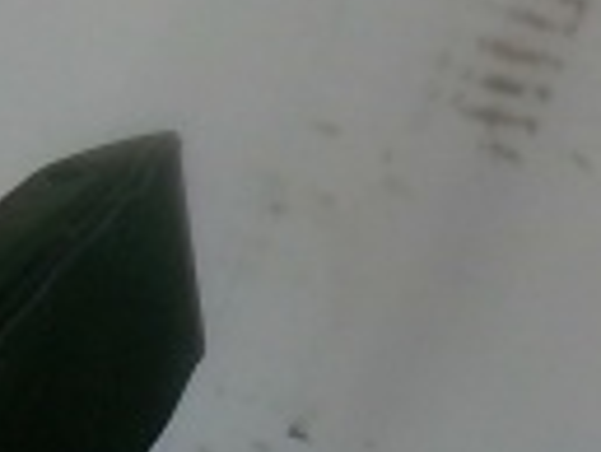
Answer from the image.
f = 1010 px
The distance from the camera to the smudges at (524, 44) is 33 cm.
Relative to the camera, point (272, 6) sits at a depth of 35 cm.
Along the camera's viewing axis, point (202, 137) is 36 cm out.
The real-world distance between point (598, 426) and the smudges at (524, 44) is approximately 13 cm.
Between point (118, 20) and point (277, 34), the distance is 6 cm.
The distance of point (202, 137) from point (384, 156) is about 6 cm.
